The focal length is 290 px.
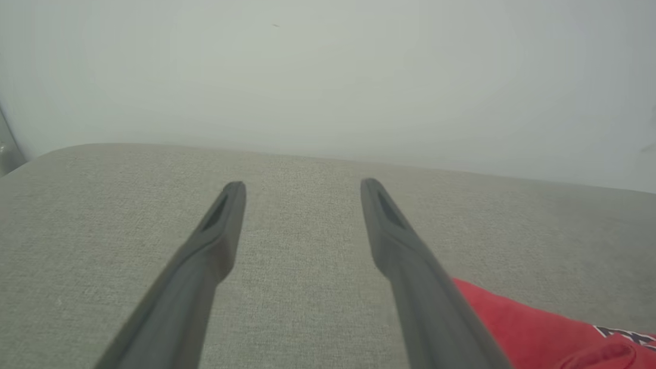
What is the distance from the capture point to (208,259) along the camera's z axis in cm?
7.5

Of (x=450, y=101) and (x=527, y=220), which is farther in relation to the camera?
(x=450, y=101)

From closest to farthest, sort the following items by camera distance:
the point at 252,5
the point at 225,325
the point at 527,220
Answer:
the point at 225,325 → the point at 527,220 → the point at 252,5

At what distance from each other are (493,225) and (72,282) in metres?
0.408

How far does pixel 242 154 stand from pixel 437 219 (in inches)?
11.04

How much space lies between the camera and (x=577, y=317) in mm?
253

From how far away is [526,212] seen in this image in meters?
0.378

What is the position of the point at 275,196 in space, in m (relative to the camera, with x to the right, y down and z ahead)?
(-0.062, 0.013, 0.344)

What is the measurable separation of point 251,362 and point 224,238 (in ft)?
0.496

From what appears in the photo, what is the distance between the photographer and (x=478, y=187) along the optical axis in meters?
0.422

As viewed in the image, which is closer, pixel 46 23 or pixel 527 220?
pixel 527 220

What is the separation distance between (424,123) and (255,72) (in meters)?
0.347

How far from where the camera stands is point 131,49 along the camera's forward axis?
50.1 centimetres

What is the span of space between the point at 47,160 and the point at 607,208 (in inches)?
30.52

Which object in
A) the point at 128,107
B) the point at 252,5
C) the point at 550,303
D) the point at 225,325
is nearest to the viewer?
the point at 225,325

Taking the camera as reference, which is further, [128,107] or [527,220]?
[128,107]

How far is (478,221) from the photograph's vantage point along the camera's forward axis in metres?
0.347

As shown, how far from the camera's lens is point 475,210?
0.367 metres

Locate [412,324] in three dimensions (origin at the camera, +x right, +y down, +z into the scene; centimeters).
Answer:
(1.8, 3.0, 6.6)

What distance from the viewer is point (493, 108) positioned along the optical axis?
58.7 centimetres

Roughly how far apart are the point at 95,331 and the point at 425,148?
0.598 meters

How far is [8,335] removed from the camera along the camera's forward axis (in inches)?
7.10

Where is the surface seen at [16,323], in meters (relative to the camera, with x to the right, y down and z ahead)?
(-0.214, 0.096, 0.188)
